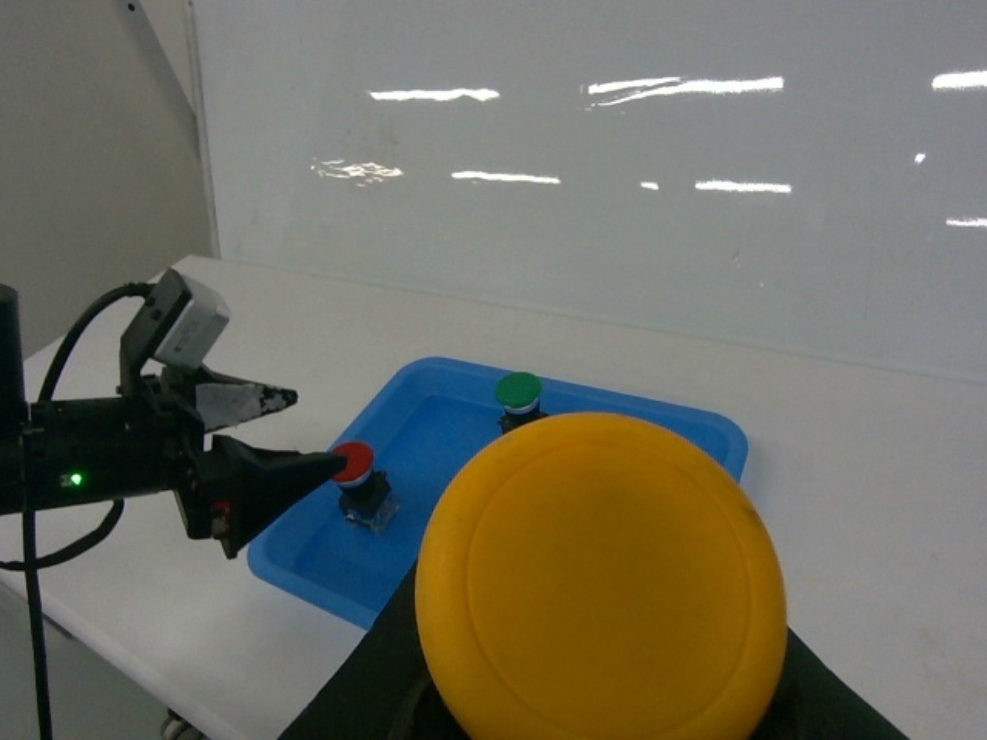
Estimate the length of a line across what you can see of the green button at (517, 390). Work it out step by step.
True size ≈ 3.6 cm
Edge pixels: (495, 390), (540, 390)
Apparent size = 540 − 495 = 45 px
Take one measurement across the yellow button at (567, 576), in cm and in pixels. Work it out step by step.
True size ≈ 3.9 cm
Edge pixels: (417, 576), (781, 576)
Apparent size = 781 − 417 = 364 px
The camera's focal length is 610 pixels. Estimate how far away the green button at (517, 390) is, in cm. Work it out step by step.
Depth = focal length × true size ÷ apparent size = 610 × 3.6 ÷ 45 = 48.8 cm
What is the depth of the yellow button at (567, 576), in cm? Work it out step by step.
Depth = focal length × true size ÷ apparent size = 610 × 3.9 ÷ 364 = 6.5 cm
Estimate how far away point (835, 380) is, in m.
0.538
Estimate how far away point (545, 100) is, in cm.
63.3
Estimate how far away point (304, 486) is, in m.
0.360
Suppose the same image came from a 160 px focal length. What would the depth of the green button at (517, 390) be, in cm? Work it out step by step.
Depth = focal length × true size ÷ apparent size = 160 × 3.6 ÷ 45 = 12.8 cm
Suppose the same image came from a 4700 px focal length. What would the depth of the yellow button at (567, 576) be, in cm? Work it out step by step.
Depth = focal length × true size ÷ apparent size = 4700 × 3.9 ÷ 364 = 50.4 cm
